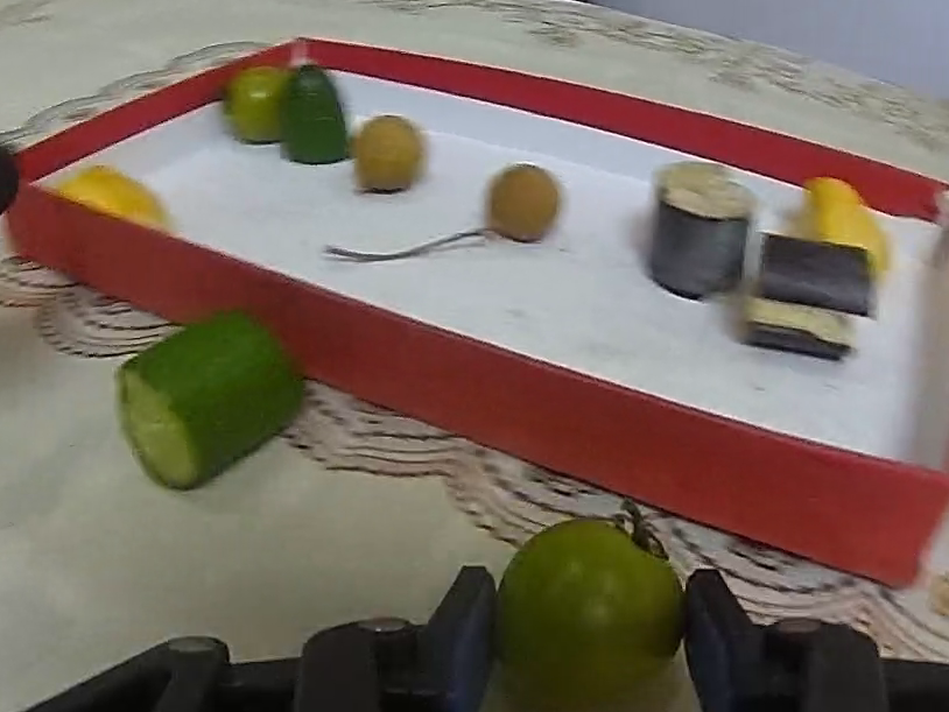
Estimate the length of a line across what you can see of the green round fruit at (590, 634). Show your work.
Physical size ~ 3.0 cm
Endpoints: (590, 519), (590, 707)
Size in the image = 707 - 519 = 188 px
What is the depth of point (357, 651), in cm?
8.6
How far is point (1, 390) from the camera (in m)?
0.211
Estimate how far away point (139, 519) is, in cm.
18.4
